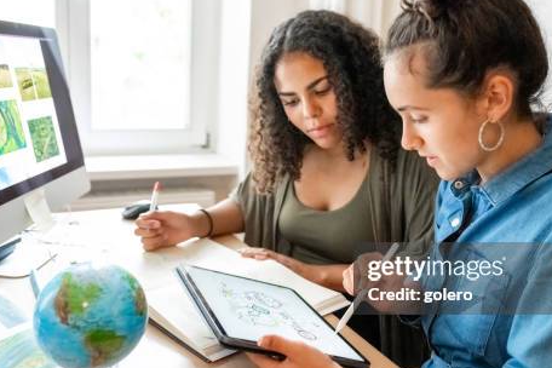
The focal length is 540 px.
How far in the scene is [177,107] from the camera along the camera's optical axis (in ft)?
7.70

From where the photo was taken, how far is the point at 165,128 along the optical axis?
2.32 metres

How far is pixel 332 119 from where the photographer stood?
4.16 ft

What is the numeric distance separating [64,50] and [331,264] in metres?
1.42

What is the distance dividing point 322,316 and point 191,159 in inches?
57.9

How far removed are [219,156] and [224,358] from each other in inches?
63.8

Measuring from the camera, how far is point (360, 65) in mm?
1291

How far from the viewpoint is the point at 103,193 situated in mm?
2039

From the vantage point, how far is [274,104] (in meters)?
1.41

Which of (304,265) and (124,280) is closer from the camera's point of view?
(124,280)

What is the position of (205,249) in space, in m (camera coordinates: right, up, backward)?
(-0.15, -0.14, -1.19)

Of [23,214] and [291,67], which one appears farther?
[291,67]

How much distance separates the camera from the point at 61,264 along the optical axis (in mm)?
1075

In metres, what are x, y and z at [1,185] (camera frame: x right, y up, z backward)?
(-0.47, 0.00, -0.94)

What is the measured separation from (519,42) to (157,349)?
0.66 m

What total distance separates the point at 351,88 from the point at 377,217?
1.00ft

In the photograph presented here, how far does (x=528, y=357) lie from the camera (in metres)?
0.60

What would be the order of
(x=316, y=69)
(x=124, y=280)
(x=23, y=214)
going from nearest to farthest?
(x=124, y=280), (x=23, y=214), (x=316, y=69)

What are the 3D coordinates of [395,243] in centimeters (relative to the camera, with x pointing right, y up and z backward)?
(27, -13, -121)

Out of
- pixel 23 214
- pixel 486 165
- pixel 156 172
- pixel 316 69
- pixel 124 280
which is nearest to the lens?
pixel 124 280

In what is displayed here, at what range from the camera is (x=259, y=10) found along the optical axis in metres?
2.05

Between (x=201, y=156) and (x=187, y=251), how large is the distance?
1.16 m

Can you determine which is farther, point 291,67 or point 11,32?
point 291,67
